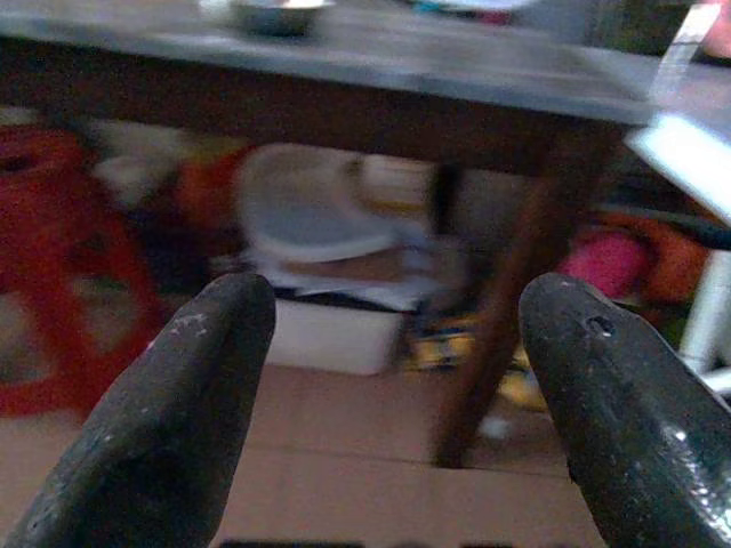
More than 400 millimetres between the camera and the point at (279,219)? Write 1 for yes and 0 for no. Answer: 1
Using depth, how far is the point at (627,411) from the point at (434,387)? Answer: Between the point at (627,411) and the point at (434,387), the distance is 952 millimetres.
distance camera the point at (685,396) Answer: The depth of the point at (685,396) is 62 millimetres.
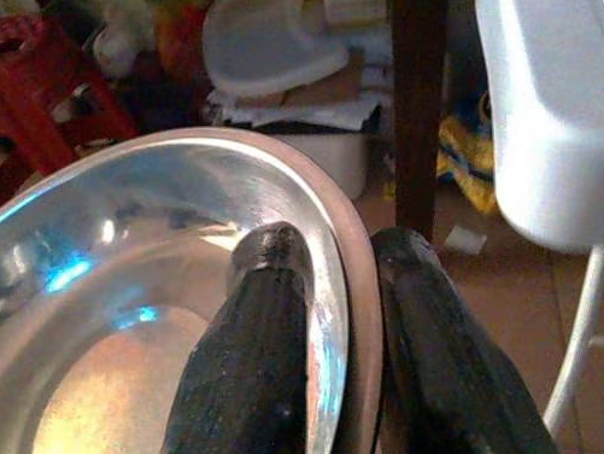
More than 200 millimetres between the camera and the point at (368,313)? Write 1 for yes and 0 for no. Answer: 0
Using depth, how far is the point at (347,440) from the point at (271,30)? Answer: Between the point at (347,440) and the point at (271,30), the distance is 1022 millimetres.
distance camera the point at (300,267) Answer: The depth of the point at (300,267) is 85 millimetres.
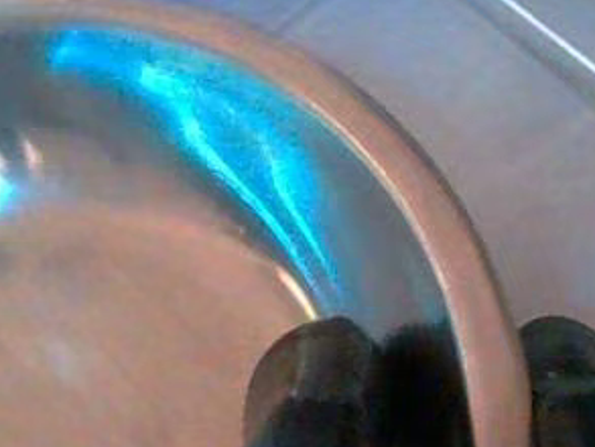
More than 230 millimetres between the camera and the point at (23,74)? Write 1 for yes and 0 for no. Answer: 0
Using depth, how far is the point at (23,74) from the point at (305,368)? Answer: Between the point at (23,74) and the point at (305,368), the distance is 75 millimetres.
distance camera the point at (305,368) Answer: The depth of the point at (305,368) is 80 millimetres.
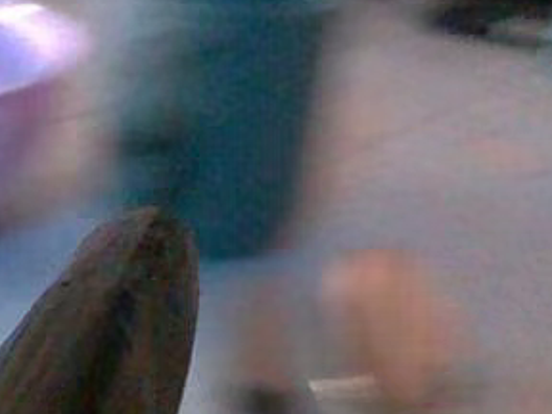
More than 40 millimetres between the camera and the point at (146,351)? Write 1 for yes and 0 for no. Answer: 1
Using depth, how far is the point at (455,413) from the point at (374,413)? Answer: Between the point at (455,413) and the point at (374,413), the distance is 19 millimetres.
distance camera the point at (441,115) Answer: The depth of the point at (441,115) is 401 millimetres.
